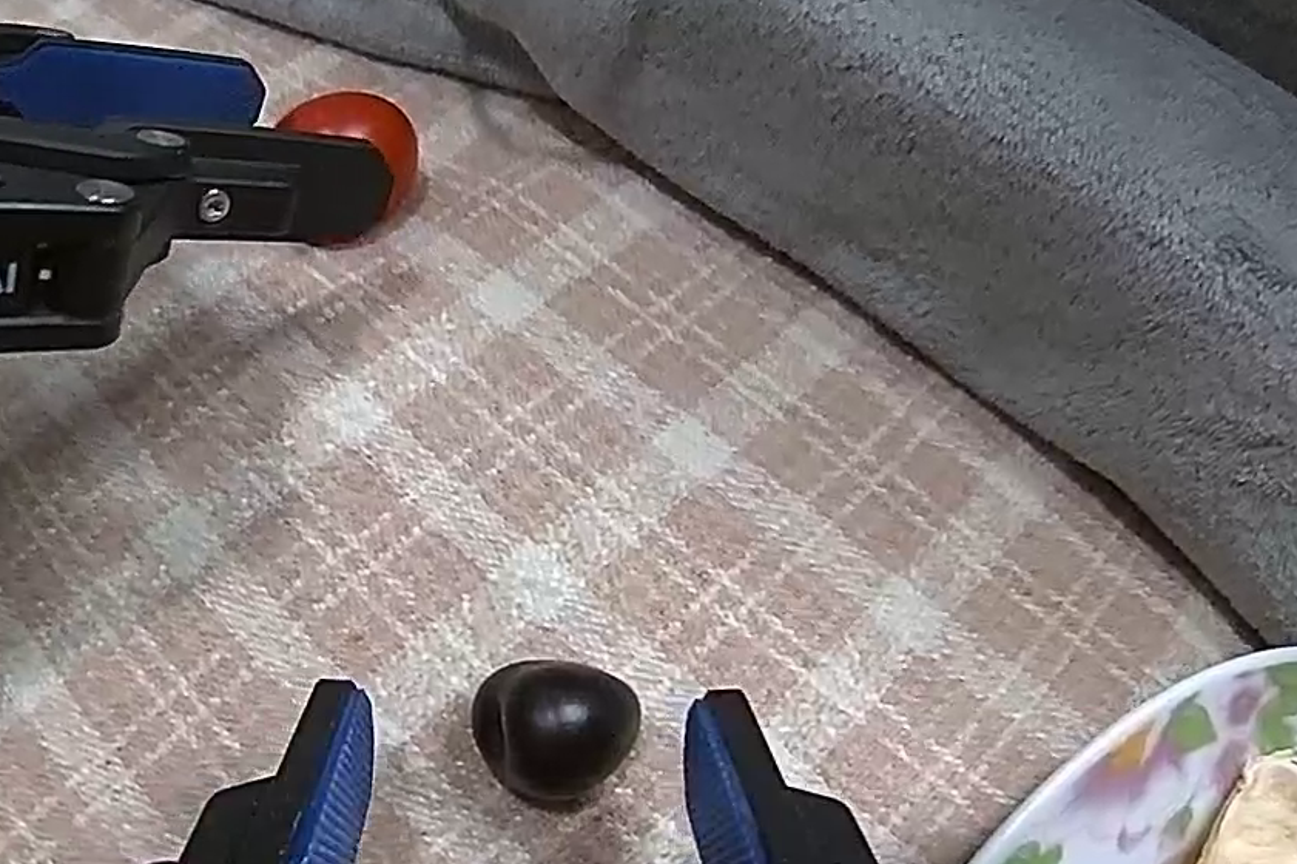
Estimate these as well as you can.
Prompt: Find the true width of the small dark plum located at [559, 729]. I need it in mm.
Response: Around 23 millimeters, I'd say.

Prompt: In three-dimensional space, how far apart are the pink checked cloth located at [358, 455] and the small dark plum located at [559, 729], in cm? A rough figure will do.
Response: Looks like 7 centimeters.

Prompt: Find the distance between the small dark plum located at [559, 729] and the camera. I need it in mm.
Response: 129 millimeters or so.

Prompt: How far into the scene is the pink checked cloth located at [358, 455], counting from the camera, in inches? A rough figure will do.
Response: Close to 7 inches.

